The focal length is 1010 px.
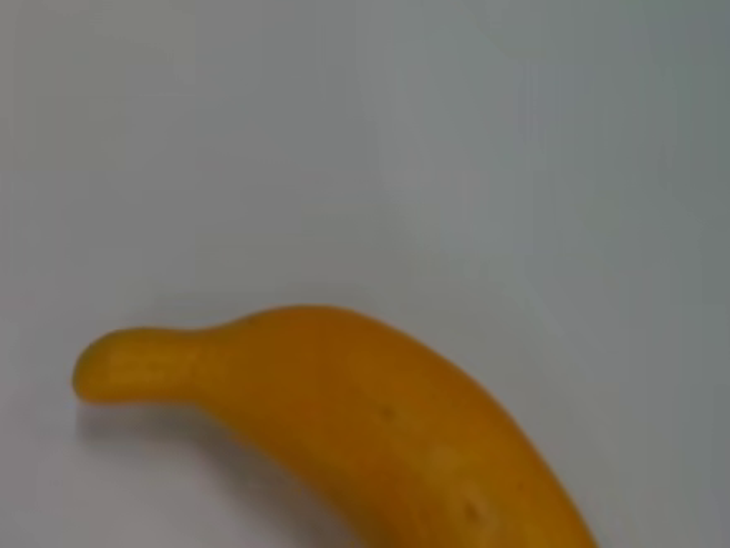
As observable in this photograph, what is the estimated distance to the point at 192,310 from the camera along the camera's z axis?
23.3cm

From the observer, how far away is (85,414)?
219 millimetres

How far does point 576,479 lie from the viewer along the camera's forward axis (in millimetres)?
228

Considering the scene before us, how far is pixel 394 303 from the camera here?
9.50 inches
